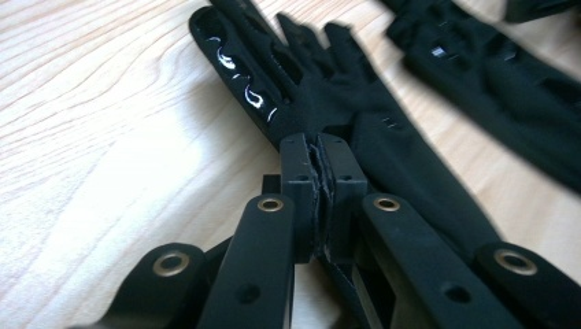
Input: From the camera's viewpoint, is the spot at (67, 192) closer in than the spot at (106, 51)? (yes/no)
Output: yes
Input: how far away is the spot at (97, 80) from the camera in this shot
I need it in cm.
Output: 12.8
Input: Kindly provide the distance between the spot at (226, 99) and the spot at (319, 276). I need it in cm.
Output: 9.1
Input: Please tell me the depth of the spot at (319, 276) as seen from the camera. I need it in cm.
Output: 12.3
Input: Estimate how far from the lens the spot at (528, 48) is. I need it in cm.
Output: 22.5
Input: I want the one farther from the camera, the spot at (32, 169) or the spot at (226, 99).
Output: spot at (226, 99)
